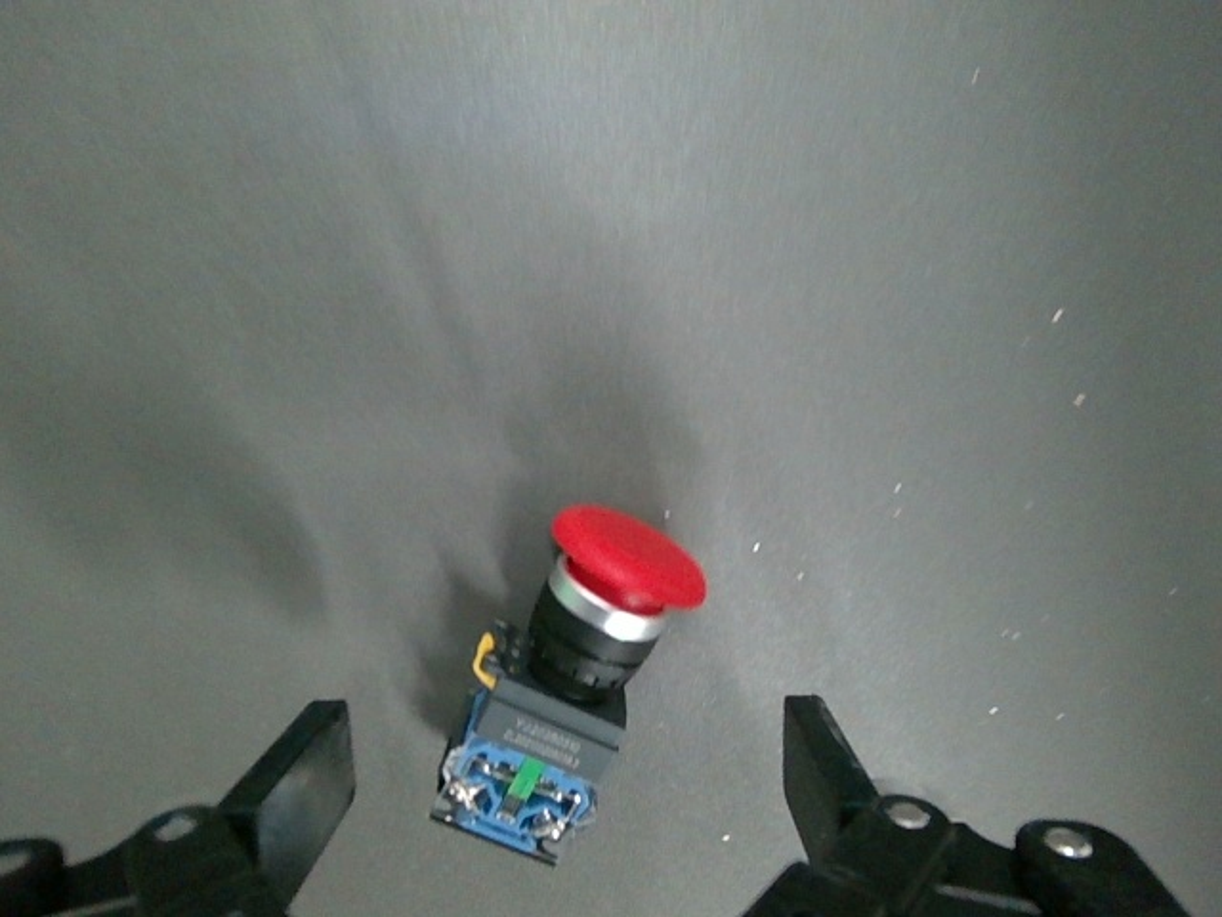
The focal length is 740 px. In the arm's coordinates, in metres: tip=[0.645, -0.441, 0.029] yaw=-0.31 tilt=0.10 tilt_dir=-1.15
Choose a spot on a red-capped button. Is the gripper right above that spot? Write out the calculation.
Red-capped button: at (568, 696)
Where the gripper would land: (570, 744)
Error right in the picture ≈ 0.000 m
Error up in the picture ≈ 0.009 m
Picture right, in the arm's axes = (cos(yaw), sin(yaw)) = (cos(-0.31), sin(-0.31)) = (0.952, -0.305)
Picture up, in the arm's axes = (-sin(yaw), cos(yaw)) = (0.305, 0.952)
Move = error right × picture right + error up × picture up = 0.000 × (0.952, -0.305) + 0.009 × (0.305, 0.952) = (0.003, 0.009) m
Target = tip + move = (0.645, -0.441) + (0.003, 0.009) = (0.648, -0.432) m
Length of the move = √(0.003² + 0.009²) = 0.009 m
Lined up (within 0.02 m)? 0.009 < 0.02, so yes
